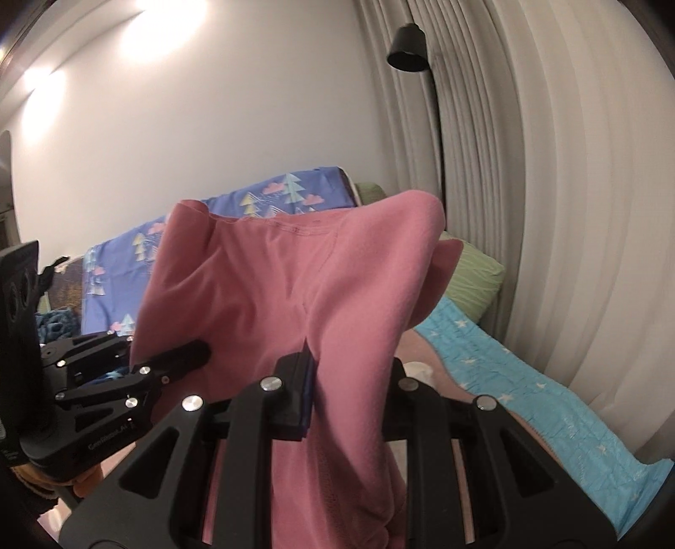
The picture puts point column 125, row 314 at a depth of 93 centimetres.
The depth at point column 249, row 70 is 101 centimetres.
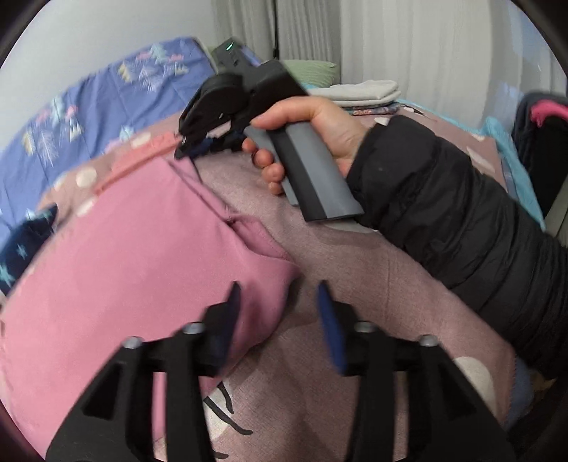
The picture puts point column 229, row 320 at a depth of 9 centimetres.
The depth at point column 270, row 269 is 13 centimetres.
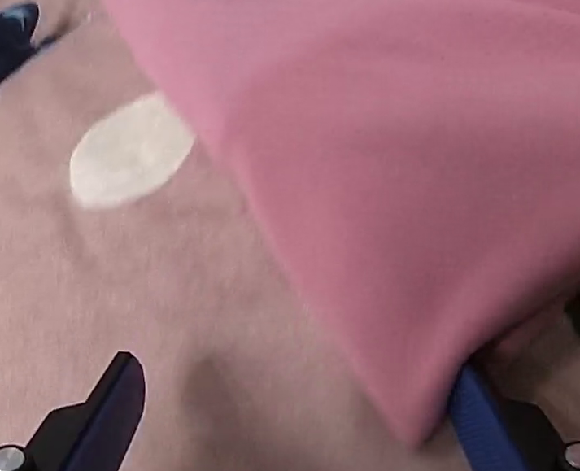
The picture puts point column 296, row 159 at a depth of 13 centimetres.
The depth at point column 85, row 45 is 29 centimetres.
